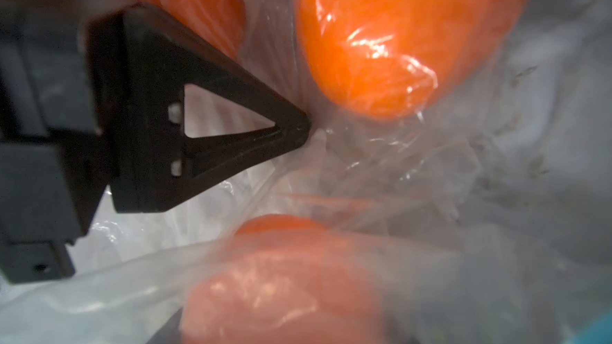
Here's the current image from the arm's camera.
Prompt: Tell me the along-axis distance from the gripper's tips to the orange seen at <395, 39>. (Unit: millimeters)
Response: 8 mm

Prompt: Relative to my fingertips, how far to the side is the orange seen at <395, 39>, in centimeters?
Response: Right: 2.9 cm

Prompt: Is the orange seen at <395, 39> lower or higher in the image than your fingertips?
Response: Higher

